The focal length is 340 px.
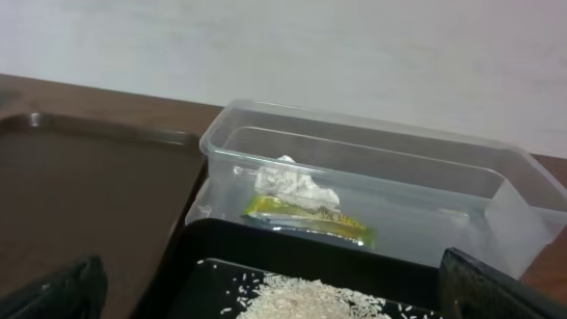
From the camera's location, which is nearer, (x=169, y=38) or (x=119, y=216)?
(x=119, y=216)

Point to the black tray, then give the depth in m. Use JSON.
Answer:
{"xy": [195, 253], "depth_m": 0.296}

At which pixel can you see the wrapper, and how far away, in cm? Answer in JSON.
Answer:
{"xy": [309, 213], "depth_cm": 34.7}

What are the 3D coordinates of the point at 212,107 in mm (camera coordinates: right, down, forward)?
(-129, -94, 604)

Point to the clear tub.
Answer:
[434, 195]

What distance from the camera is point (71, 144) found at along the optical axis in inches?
17.26

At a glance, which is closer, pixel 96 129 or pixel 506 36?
pixel 96 129

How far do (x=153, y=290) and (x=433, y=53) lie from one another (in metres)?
0.52

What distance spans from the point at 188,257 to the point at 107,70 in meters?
0.47

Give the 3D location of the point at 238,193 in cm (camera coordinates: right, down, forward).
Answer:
(-4.9, 3.7, 36.2)

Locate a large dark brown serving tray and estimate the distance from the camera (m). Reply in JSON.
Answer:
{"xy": [60, 191], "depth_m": 0.359}

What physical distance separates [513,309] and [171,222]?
32.1cm

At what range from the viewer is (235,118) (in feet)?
1.20

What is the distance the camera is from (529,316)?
0.06 metres

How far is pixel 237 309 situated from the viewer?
0.27 meters

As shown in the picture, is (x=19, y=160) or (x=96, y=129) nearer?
(x=19, y=160)

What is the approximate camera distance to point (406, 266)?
279 mm

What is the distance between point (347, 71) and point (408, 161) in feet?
0.77

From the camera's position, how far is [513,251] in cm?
33.5

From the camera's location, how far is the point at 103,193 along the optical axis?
36.6cm

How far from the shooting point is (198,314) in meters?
0.26
